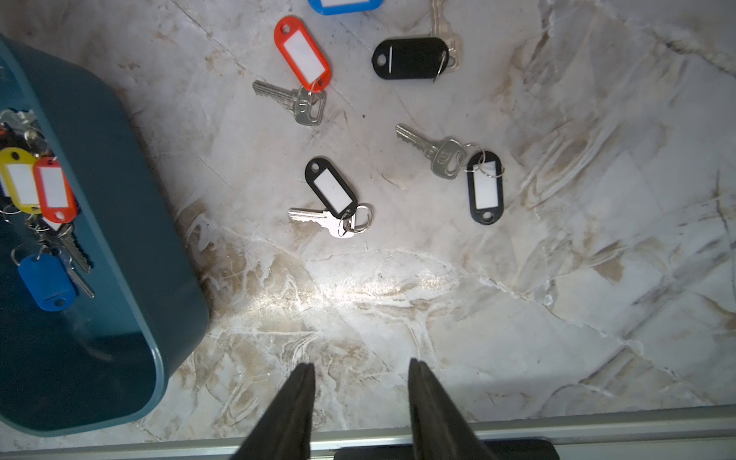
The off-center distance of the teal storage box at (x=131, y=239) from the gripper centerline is 15 cm to the left.
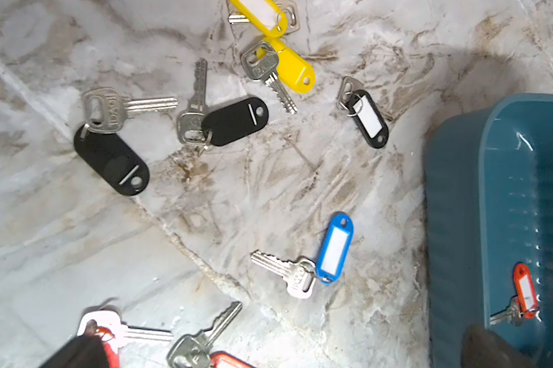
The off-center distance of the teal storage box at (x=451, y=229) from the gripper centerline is 12 cm to the right.
